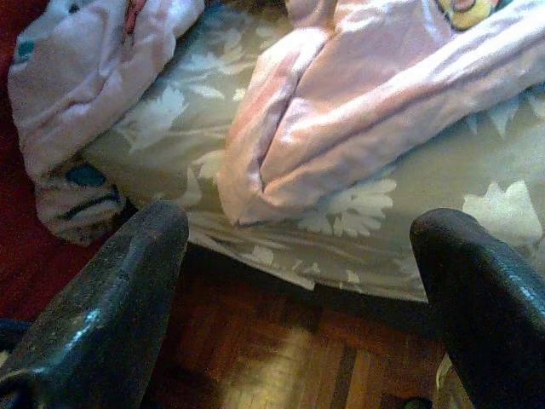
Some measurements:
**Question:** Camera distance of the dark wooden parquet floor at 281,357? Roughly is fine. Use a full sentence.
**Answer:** From where the picture was taken, the dark wooden parquet floor at 281,357 is about 24 inches away.

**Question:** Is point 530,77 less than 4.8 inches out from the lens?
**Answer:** no

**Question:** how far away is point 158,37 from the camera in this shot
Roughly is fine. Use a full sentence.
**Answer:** Point 158,37 is at a depth of 14 inches.

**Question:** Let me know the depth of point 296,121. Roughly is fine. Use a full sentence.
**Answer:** The camera is separated from point 296,121 by 10 inches.

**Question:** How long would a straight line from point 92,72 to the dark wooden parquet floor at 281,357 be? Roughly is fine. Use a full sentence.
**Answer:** The vector from point 92,72 to the dark wooden parquet floor at 281,357 has a length of 21 inches.

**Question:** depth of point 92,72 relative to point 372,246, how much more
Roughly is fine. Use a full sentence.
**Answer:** Relative to the camera, point 92,72 is deeper than point 372,246 by 2 inches.

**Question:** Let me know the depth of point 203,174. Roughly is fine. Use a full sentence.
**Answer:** The depth at point 203,174 is 14 inches.

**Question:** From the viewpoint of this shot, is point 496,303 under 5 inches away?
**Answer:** yes

